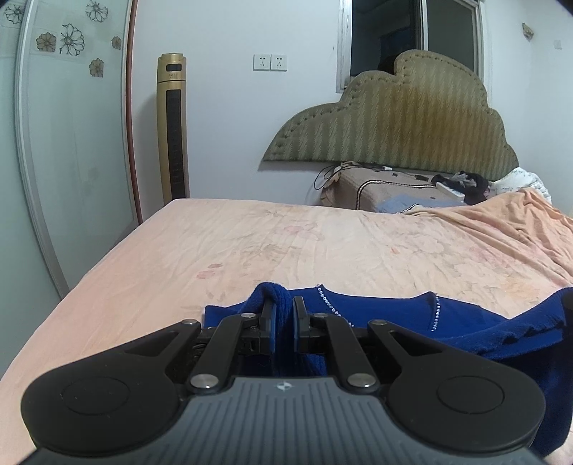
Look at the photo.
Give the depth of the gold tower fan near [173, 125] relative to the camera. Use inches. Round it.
The camera is 40 inches from the gold tower fan near [173, 125].
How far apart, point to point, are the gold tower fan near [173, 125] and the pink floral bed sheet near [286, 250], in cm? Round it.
approx 87 centimeters
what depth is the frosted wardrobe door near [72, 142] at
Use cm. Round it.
Roughly 71 centimeters from the viewpoint.
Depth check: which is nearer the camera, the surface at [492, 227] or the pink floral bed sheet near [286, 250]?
The pink floral bed sheet near [286, 250] sits closer.
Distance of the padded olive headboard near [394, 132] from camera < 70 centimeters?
no
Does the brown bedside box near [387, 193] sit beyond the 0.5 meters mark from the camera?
yes
